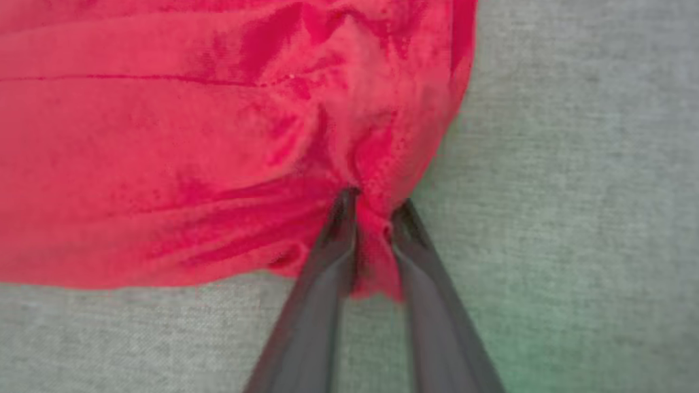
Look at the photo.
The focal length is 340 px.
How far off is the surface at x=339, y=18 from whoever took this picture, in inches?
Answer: 3.3 in.
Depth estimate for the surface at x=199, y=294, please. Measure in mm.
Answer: 98 mm.
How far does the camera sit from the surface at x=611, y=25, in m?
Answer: 0.082 m.
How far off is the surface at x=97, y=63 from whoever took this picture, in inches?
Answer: 3.6 in.
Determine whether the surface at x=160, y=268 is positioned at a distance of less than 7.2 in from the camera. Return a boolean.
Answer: True
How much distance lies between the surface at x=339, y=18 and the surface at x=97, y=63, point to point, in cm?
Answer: 6.8 cm.
